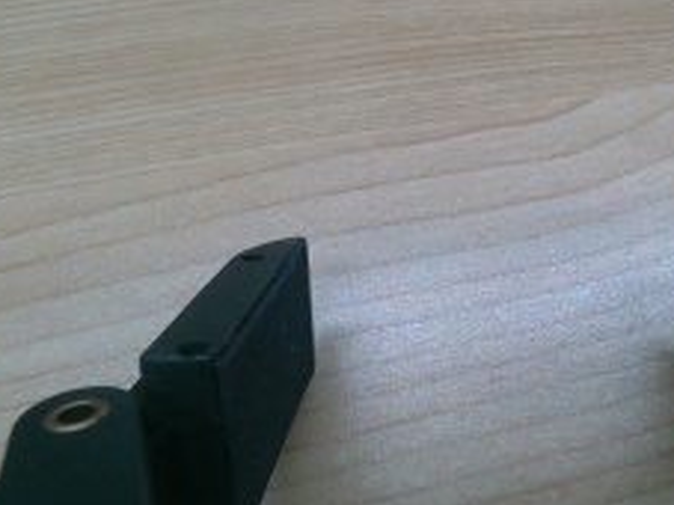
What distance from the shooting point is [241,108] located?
0.141m

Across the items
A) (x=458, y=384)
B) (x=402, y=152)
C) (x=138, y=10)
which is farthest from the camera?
(x=138, y=10)

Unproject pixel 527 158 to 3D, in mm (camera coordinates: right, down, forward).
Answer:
(38, -19, 125)

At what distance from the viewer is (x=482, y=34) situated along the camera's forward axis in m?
0.143

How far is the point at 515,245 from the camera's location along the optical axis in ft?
0.381

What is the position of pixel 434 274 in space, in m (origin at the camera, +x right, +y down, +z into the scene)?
(0.018, 0.004, 0.116)

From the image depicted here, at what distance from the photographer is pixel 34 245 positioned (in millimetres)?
131

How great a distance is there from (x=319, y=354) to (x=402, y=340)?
1.4 centimetres

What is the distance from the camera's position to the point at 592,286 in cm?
11.0

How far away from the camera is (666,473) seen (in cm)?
9.3

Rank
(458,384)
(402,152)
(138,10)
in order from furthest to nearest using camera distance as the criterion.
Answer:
(138,10) → (402,152) → (458,384)

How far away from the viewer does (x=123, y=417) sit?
6.7 cm

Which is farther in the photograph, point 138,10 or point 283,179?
point 138,10

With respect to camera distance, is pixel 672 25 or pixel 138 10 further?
pixel 138 10

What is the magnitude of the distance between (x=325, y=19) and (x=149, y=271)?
0.070 metres

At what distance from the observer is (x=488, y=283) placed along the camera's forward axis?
0.371ft

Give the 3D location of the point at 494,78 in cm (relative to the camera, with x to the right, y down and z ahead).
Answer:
(3.4, -3.8, 13.6)

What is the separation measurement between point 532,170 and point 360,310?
0.044 meters

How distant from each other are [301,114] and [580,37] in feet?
0.213

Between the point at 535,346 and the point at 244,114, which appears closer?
the point at 535,346

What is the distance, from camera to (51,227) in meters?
0.132

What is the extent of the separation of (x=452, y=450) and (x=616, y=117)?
0.076 meters
